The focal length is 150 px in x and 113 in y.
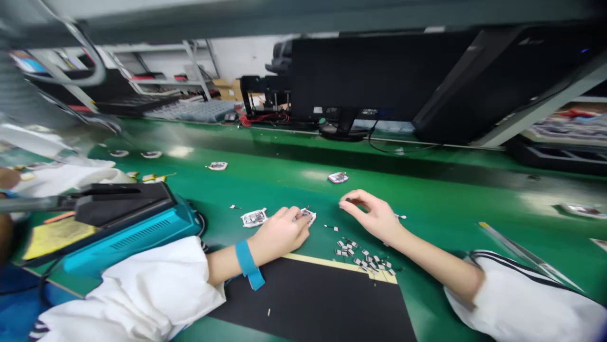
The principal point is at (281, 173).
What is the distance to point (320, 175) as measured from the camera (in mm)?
428

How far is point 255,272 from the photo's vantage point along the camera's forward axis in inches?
8.39

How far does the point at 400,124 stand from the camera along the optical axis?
0.613m

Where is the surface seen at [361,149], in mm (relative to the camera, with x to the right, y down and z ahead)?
(298, -120, 550)

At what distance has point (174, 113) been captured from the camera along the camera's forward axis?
800 mm

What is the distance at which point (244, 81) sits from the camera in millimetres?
578

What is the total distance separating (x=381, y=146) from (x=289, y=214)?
504 mm

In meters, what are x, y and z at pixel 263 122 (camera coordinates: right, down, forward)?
(-0.086, -0.308, 0.672)

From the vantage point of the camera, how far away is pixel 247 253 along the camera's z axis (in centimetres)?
21.5

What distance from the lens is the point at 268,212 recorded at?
0.318 meters

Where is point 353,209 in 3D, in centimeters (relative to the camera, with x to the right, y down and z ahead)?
(11.3, 7.5, 23.4)

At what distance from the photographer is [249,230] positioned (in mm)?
290

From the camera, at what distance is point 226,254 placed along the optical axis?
0.214 m
